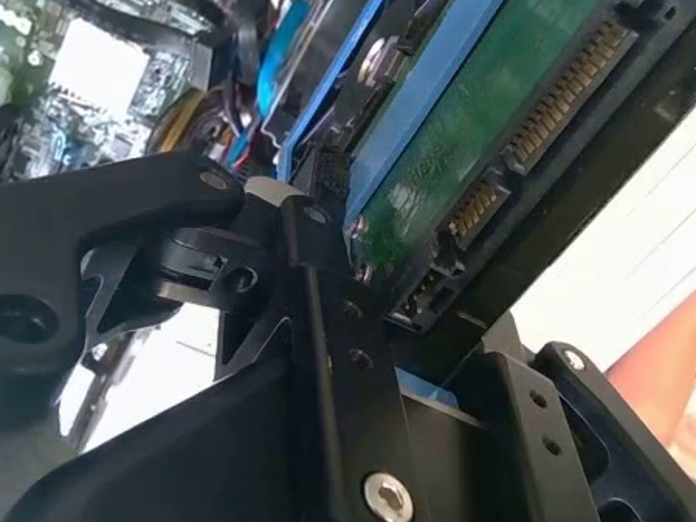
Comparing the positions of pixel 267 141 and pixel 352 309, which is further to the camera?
pixel 267 141

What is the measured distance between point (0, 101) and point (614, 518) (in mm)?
377

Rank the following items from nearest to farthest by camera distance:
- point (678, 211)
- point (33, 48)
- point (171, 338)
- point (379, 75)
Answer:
point (379, 75), point (171, 338), point (33, 48), point (678, 211)

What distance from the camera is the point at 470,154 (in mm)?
102

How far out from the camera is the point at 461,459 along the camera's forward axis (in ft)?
0.285

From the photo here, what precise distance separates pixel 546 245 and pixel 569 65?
0.091 feet

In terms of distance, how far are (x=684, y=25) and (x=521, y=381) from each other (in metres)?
0.057

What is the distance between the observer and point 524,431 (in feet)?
0.289

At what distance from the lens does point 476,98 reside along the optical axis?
10.6 centimetres

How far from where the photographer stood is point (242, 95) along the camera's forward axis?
28.1cm

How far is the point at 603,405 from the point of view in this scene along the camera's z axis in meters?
0.108

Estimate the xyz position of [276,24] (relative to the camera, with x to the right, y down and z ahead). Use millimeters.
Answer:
(-31, -104, 264)

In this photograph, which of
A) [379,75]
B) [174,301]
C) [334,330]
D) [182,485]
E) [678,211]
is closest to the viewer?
[182,485]

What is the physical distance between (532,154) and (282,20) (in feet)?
0.647

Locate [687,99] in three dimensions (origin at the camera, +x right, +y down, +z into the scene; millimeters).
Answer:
(47, -22, 83)

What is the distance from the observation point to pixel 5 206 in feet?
0.255

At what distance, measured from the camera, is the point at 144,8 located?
32.6 centimetres

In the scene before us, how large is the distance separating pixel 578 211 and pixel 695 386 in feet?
2.387

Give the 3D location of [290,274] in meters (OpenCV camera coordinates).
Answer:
(-0.009, 0.002, 0.099)

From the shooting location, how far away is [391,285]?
0.363ft

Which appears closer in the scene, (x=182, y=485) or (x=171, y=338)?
(x=182, y=485)

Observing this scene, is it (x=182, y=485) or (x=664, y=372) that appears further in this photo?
(x=664, y=372)
